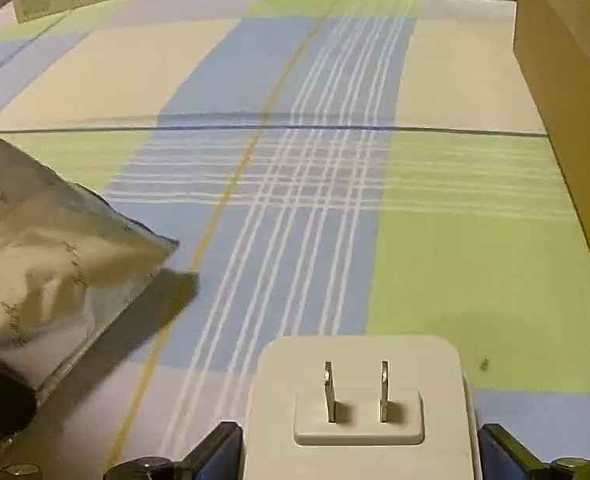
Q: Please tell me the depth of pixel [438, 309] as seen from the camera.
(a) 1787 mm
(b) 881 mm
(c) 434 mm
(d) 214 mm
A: (d) 214 mm
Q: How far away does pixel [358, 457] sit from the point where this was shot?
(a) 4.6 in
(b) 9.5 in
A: (a) 4.6 in
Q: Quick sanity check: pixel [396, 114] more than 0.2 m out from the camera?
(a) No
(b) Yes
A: (b) Yes
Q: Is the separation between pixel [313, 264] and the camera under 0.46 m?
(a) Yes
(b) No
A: (a) Yes
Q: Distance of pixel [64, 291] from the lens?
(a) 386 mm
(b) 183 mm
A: (b) 183 mm
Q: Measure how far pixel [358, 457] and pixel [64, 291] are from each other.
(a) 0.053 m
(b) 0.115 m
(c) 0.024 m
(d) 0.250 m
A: (b) 0.115 m
